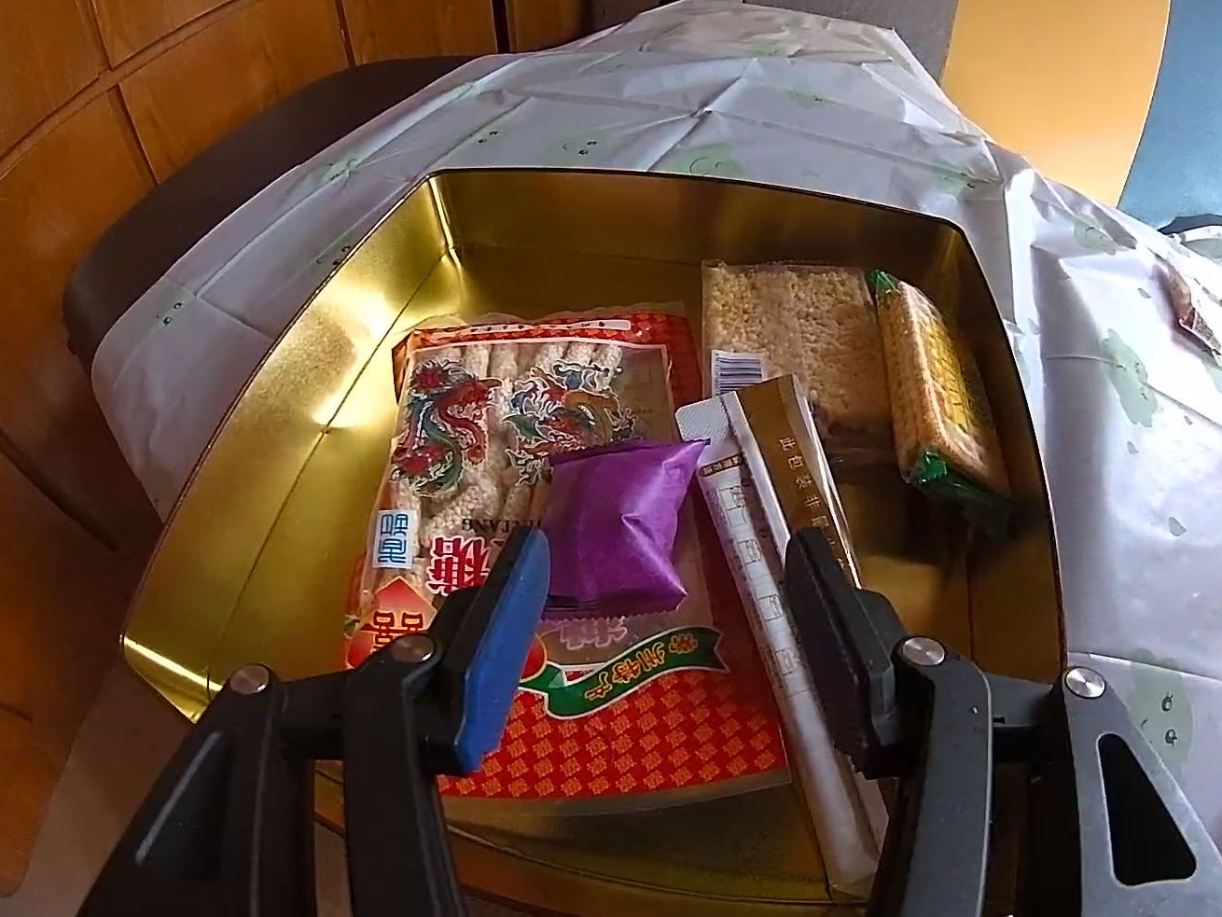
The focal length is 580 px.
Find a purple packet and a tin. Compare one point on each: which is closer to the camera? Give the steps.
Purple packet: at (617, 524), depth ~ 15.9 cm
Tin: at (277, 481), depth ~ 19.7 cm
Comparison: 15.9 < 19.7
Closer: purple packet
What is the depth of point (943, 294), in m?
0.25
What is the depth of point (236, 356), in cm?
26.4
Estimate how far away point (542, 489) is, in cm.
19.5
